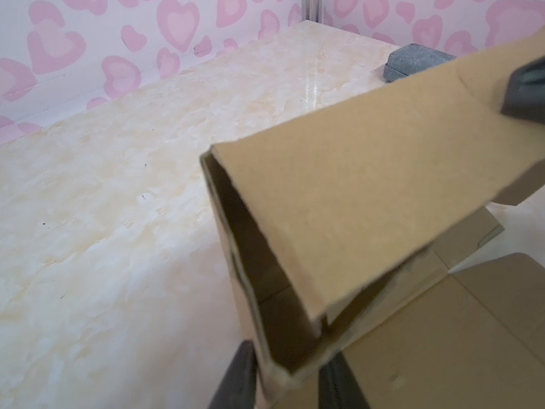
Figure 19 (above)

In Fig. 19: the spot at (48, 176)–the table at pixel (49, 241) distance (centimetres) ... 9.4
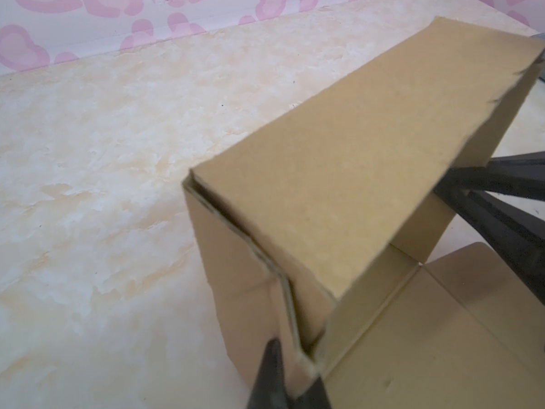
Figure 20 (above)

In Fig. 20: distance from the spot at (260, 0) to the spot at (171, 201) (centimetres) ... 39.3
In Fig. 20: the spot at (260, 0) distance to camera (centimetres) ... 50.5
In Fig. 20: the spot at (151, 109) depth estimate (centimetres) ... 37.0
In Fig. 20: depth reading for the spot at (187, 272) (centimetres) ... 25.6
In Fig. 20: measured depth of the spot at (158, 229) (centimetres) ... 27.9
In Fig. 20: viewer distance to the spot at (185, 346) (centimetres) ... 22.7
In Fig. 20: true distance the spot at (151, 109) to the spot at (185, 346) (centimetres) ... 26.1
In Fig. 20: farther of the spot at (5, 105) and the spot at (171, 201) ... spot at (5, 105)
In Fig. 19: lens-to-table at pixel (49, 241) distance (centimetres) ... 28.0
